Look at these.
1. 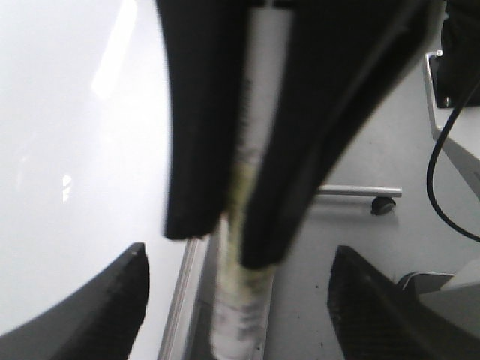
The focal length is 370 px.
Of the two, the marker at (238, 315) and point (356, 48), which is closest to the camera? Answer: Point (356, 48).
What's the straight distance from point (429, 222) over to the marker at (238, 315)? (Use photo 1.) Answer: 46.3 inches.
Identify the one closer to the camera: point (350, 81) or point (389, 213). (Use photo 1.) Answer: Point (350, 81).
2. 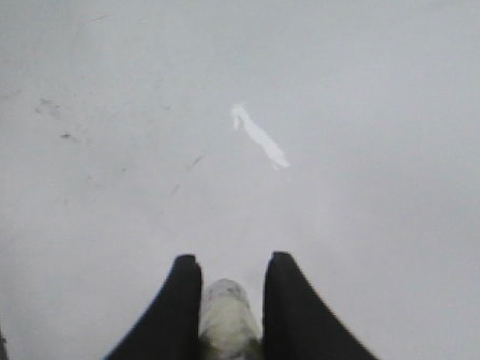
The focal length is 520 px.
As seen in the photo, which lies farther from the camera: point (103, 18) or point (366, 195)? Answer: Point (103, 18).
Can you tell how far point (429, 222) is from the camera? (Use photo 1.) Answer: 44.4 inches.
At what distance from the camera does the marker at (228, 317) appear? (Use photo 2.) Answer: 3.5 inches.
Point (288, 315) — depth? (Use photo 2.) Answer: 3.5 inches.
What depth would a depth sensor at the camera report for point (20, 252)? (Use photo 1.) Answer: 9.0 inches.
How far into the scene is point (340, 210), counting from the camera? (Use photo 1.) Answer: 47.7 inches.
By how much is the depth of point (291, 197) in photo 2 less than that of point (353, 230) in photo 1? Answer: 37.1 inches.
